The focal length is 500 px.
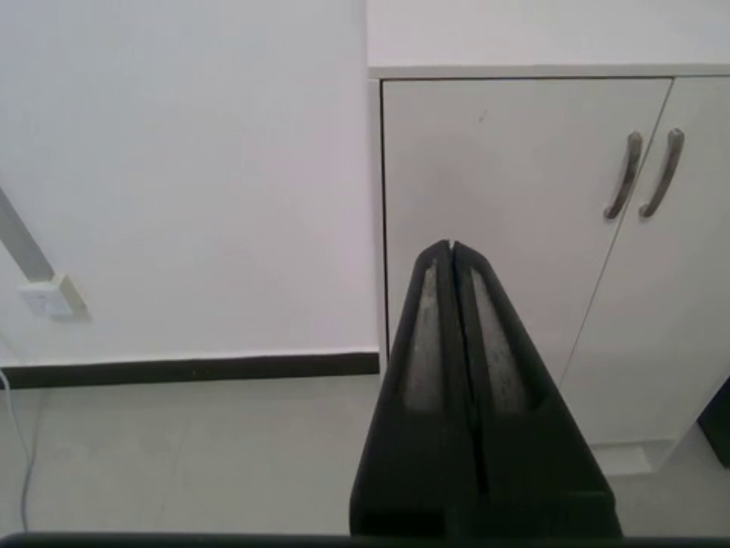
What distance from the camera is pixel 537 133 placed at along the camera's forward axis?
1.355 feet

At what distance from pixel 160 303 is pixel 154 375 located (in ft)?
0.672

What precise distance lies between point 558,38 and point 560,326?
1.074ft

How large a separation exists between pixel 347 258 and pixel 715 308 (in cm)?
55.0

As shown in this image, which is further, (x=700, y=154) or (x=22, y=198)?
(x=22, y=198)

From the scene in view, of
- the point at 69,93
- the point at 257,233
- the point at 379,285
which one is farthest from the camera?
the point at 257,233

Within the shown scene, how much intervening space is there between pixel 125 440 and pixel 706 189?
1043mm

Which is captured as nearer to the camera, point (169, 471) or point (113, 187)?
point (113, 187)

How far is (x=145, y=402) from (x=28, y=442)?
21.4 cm

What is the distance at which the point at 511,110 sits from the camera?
39.9cm

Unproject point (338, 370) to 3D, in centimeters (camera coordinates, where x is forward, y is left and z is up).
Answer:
(106.5, 5.3, -20.4)

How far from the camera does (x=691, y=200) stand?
0.465 metres

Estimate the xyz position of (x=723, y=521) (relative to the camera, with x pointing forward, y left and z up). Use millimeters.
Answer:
(836, -647, -448)

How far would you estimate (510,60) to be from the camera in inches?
14.80

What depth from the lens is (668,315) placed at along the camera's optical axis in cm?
58.1

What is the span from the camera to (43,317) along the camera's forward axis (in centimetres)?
96.0

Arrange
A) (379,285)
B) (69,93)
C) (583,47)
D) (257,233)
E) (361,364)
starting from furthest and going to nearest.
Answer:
(361,364), (257,233), (69,93), (379,285), (583,47)

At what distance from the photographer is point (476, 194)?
1.487ft

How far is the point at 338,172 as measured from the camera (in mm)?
757

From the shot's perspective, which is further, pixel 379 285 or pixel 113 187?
pixel 113 187

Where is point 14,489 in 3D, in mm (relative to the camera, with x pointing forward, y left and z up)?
(957, 630, -390)

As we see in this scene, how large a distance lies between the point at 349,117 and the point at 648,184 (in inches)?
15.85

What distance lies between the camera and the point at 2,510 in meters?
0.930
